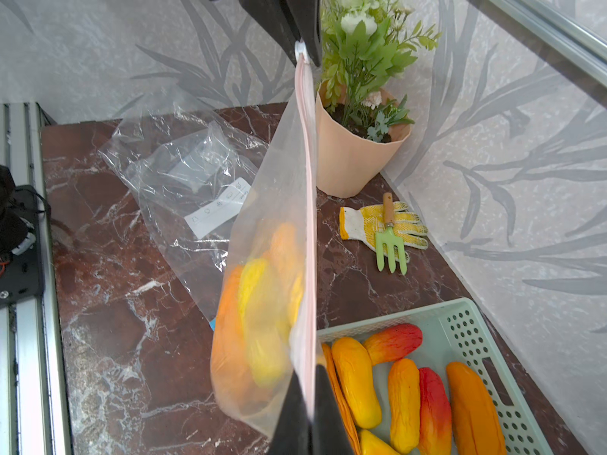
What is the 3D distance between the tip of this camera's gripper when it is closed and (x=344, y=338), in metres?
0.342

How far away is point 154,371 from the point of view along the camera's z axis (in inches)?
14.47

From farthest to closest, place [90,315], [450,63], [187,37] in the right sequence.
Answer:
[187,37] > [450,63] > [90,315]

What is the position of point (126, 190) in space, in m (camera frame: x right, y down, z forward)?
(-0.343, -0.066, 0.499)

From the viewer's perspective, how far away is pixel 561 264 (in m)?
0.450

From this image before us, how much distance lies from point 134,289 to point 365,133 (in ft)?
1.694

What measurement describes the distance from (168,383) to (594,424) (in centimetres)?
75.4

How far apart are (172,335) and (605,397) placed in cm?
75.0

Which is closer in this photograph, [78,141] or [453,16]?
[453,16]

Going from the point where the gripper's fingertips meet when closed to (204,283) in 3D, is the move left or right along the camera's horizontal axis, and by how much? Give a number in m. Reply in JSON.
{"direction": "left", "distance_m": 0.174}

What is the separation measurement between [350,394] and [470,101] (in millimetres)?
549

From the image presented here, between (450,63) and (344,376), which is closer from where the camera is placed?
(344,376)

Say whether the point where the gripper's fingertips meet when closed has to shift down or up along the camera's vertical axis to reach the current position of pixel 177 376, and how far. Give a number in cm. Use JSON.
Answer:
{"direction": "down", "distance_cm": 15.0}

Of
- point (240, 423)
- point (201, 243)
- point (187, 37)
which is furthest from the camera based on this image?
point (187, 37)

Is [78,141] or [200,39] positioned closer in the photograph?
[78,141]

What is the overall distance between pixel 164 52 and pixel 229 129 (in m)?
0.204

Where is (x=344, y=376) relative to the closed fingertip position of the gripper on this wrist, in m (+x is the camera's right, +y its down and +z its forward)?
(0.059, 0.158, 0.288)

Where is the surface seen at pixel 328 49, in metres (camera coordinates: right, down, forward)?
(0.048, -0.316, 0.486)

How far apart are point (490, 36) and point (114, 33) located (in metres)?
0.720

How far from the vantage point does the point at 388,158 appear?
20.49 inches

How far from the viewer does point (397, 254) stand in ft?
1.873

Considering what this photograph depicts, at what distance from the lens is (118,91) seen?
602 millimetres

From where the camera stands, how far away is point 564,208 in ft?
1.401

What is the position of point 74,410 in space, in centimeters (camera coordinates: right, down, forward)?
(-29.2, 21.8, 32.9)

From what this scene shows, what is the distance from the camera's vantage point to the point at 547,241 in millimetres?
459

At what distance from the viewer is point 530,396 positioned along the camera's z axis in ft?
1.578

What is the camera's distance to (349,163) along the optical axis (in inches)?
19.94
